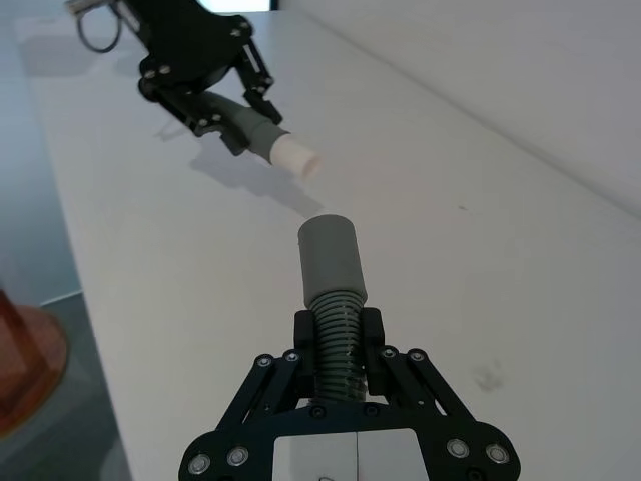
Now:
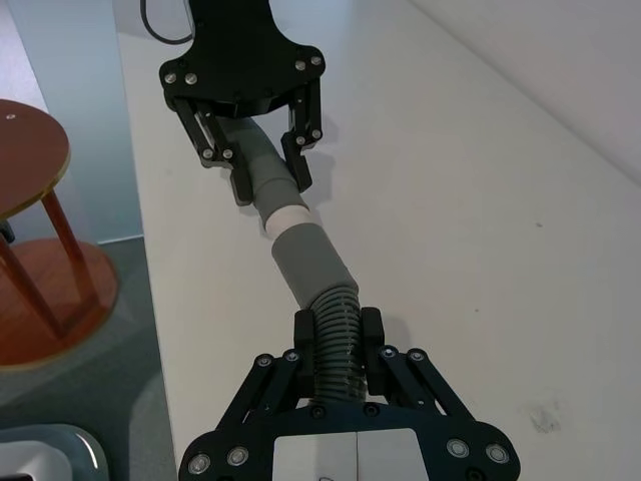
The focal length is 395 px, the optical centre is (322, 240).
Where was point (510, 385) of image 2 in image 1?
[452, 353]
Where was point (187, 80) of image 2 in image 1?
moved
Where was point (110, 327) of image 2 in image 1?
[64, 390]
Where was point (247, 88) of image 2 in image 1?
moved
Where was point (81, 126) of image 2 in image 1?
out of view
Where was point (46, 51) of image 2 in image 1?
out of view
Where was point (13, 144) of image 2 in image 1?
out of view
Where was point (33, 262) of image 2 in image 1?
out of view
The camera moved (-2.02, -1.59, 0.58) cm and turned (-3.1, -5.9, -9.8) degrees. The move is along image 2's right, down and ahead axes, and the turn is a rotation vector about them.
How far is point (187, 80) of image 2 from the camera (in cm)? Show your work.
Match in image 1: it moved, so can't triangulate
Depth by eye ≈ 19.9 cm
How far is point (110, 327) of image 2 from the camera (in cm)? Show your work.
Match in image 1: (64, 390)
Lens distortion: small
Without the rotation = (64, 390) rotated by (3.1, 5.9, 9.8) degrees = (104, 319)
Shift in y = 319 − 327 = -8 px, too small to triangulate
Depth by eye ≈ 96.1 cm
